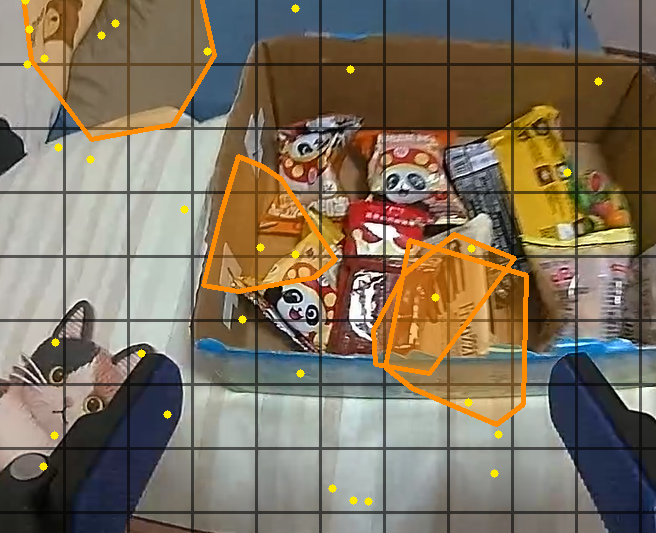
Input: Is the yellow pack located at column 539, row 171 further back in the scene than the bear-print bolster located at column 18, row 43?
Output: No
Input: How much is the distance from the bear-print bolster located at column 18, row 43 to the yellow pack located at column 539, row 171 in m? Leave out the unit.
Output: 1.222
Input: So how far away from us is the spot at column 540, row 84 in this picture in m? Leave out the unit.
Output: 0.394
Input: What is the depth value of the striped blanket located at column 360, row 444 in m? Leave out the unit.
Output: 0.348
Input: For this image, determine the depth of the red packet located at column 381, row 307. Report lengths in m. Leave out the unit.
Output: 0.357
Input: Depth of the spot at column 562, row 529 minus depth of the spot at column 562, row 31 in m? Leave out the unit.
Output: -0.760
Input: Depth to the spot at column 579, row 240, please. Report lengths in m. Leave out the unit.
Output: 0.339
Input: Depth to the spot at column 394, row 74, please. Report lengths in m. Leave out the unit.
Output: 0.404
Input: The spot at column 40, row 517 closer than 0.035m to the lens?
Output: No
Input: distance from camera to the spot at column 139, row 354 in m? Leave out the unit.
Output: 0.369
